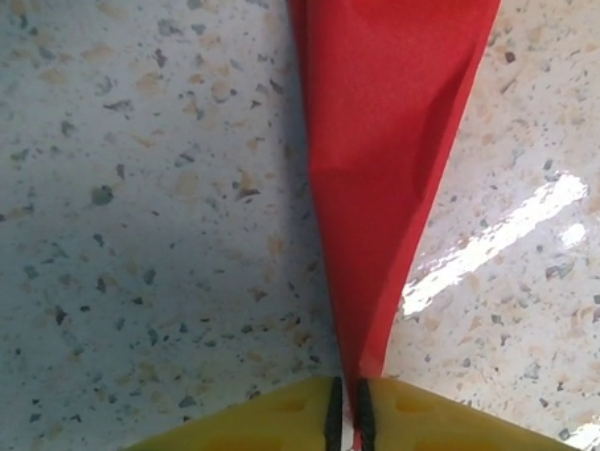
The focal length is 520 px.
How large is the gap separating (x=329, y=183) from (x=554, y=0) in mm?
54

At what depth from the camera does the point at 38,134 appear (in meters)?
0.09

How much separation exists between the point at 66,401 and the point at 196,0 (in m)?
0.07

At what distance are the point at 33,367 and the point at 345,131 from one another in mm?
70

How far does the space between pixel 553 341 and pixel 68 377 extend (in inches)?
3.79

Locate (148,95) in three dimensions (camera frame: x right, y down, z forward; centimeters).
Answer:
(-2.5, -2.2, 8.8)

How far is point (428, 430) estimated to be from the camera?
69mm

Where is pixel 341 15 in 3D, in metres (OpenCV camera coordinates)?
(0.007, -0.035, 0.083)

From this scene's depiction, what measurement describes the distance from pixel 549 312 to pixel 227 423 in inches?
2.75

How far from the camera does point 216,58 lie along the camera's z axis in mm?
88

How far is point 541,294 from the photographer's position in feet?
0.34

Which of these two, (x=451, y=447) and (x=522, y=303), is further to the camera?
(x=522, y=303)

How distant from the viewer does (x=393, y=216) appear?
9.4 cm

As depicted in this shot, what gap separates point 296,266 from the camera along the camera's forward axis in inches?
3.81

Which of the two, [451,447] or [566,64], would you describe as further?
[566,64]

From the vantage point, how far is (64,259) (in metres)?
0.09

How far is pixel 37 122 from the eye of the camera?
0.287ft

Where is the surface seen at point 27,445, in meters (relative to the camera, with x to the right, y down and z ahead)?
(-0.050, 0.041, 0.100)

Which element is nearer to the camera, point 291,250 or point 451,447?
point 451,447

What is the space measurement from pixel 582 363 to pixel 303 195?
72mm

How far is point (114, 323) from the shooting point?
96 millimetres
